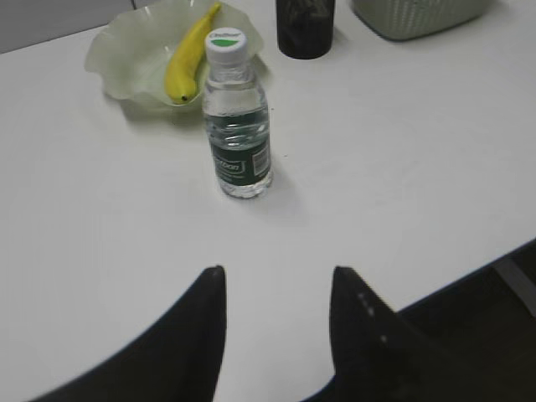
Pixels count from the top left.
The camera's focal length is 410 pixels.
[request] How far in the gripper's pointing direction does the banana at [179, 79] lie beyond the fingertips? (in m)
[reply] 0.367 m or so.
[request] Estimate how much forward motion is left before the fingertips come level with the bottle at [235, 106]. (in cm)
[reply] About 23.2 cm along the axis.
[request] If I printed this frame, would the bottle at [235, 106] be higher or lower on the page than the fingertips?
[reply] In the frame, the bottle at [235, 106] appears higher than the fingertips.
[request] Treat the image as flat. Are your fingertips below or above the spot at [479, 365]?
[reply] The fingertips appear above the spot at [479, 365] in the image.
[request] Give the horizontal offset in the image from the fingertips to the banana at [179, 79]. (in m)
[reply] Looks like 0.103 m to the left.
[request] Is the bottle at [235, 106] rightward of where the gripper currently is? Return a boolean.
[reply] False
